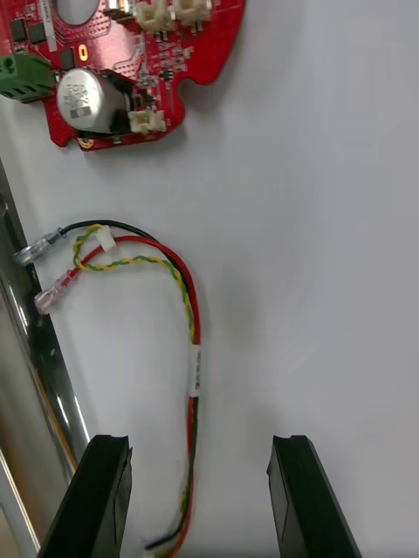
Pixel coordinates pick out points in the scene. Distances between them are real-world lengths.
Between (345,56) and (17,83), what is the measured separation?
10.1 centimetres

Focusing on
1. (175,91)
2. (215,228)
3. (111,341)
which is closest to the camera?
(175,91)

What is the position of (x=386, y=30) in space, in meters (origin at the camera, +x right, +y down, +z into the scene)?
(0.054, -0.072, 0.099)

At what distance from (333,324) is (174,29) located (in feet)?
0.355

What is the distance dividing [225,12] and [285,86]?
0.091ft

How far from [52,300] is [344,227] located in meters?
0.117

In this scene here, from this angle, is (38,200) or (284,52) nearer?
(284,52)

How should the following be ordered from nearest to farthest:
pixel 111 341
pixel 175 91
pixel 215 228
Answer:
pixel 175 91 → pixel 215 228 → pixel 111 341

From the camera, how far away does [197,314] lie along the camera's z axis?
13.1 centimetres

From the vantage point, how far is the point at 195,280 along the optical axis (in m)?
0.130

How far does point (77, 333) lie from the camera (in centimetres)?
14.6

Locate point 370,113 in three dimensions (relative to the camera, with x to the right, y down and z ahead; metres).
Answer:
(0.052, -0.051, 0.106)

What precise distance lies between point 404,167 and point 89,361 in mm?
140

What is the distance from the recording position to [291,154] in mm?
113

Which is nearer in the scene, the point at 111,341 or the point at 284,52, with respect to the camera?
the point at 284,52

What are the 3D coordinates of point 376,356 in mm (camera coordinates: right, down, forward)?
(65, 29, 127)

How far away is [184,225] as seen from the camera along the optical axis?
0.411 feet

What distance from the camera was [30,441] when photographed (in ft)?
0.471

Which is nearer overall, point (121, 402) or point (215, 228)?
point (215, 228)

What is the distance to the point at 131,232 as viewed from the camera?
0.129 metres

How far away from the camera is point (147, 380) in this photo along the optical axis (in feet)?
0.482

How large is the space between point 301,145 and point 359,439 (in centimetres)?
11.6

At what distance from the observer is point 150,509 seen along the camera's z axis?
0.168m
